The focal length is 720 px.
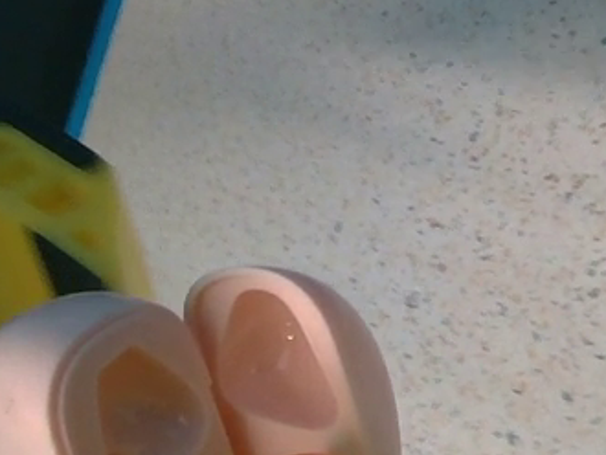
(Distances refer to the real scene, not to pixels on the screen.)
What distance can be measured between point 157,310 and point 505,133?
20.7cm

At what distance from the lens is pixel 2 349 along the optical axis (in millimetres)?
94

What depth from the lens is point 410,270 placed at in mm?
300

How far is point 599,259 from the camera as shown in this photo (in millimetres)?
231

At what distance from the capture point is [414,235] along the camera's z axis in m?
0.302

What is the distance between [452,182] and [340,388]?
216 millimetres

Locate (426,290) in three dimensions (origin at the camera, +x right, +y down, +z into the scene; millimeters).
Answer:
(51, 26, 290)

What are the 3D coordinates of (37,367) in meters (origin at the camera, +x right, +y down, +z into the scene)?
(-0.032, 0.017, 0.089)

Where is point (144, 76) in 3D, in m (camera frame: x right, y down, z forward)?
(-0.123, -0.119, 0.577)

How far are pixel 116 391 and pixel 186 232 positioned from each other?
37.4 centimetres

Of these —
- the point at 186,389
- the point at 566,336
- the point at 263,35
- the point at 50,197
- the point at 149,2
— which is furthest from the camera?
the point at 149,2

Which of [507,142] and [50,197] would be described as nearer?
[50,197]

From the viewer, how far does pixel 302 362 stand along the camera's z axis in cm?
9.4

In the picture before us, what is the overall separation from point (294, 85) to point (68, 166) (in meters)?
0.258

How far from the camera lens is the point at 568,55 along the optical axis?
0.844ft

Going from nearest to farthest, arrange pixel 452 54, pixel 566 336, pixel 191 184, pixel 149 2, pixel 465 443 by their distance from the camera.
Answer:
pixel 566 336 → pixel 465 443 → pixel 452 54 → pixel 191 184 → pixel 149 2

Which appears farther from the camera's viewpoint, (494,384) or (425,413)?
(425,413)

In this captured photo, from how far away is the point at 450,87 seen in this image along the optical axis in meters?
0.303

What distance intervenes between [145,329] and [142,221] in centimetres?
43.8

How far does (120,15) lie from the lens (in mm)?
648

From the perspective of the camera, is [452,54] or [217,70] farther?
[217,70]

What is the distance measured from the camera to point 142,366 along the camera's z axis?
9.7cm

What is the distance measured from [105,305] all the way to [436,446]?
0.203 m
